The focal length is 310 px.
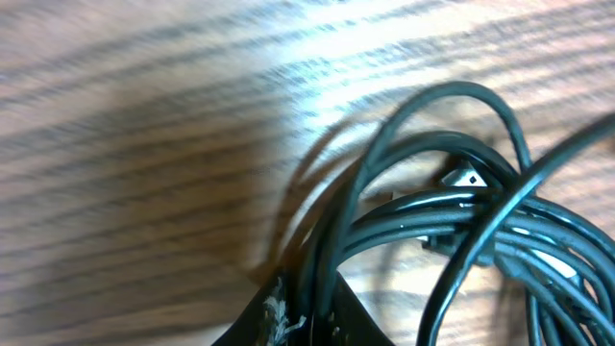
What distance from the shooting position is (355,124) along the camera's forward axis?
9.6 cm

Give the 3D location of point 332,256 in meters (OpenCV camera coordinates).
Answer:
(0.006, 0.022, 0.085)

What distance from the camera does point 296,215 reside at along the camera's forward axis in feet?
0.313

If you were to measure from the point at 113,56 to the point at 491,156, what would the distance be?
0.112 meters

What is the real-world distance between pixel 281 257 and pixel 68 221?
59 millimetres

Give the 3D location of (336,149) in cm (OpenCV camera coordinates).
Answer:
(0.9, -0.7, 9.5)

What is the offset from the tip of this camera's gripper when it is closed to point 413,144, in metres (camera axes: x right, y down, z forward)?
(0.034, -0.043, 0.002)

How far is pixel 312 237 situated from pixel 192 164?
40 mm

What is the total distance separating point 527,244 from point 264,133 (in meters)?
0.086

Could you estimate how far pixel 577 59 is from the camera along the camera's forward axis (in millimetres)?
108

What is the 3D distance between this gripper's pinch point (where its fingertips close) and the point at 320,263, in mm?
13

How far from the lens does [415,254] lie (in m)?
0.105

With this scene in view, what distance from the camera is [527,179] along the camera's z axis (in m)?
0.092

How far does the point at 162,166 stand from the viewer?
0.086 metres

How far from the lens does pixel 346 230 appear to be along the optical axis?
8.9 cm

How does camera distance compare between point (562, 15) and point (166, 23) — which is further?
point (562, 15)

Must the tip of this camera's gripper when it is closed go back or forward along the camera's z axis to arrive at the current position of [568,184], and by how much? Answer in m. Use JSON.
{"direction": "forward", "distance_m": 0.018}

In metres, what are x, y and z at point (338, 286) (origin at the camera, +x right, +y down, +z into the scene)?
(0.008, 0.028, 0.079)

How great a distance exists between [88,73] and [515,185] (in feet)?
0.403

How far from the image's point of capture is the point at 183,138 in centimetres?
8.7

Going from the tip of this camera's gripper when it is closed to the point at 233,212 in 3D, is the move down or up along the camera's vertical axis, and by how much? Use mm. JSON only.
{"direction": "up", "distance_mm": 22}

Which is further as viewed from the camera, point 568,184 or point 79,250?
point 568,184

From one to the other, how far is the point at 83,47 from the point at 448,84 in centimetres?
10.5

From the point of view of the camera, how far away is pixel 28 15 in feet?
0.252

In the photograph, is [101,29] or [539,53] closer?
[101,29]
